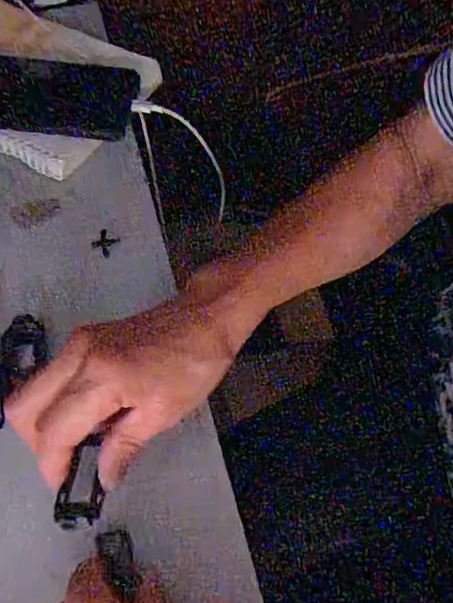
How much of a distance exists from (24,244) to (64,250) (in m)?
0.031

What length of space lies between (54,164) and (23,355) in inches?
6.32

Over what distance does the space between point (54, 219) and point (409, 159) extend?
0.256 m

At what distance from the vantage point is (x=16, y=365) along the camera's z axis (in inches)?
12.60

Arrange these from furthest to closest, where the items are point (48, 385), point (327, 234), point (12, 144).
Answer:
point (12, 144) > point (327, 234) > point (48, 385)

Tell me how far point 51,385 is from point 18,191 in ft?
0.673

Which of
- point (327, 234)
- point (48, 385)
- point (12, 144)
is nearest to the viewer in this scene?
point (48, 385)

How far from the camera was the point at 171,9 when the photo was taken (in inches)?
14.95

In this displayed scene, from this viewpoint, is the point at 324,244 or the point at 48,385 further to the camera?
the point at 324,244

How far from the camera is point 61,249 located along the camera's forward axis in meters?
0.372

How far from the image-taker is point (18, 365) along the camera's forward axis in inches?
12.62

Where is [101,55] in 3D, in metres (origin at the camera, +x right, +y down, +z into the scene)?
(-0.112, -0.218, 0.460)

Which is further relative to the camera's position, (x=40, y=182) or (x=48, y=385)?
(x=40, y=182)

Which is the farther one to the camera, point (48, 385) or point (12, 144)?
point (12, 144)

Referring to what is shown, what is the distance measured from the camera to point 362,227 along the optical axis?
0.370m

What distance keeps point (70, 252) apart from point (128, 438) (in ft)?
0.544

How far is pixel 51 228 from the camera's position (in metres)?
0.378

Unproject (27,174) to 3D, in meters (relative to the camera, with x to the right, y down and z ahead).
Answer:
(-0.155, -0.099, 0.398)

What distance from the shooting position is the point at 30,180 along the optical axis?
39.6cm

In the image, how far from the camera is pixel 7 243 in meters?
0.375

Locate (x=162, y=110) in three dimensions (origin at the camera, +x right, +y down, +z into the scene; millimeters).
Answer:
(-52, -155, 418)

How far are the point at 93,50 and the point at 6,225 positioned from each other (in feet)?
0.616

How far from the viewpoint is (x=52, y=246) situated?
37.3 centimetres
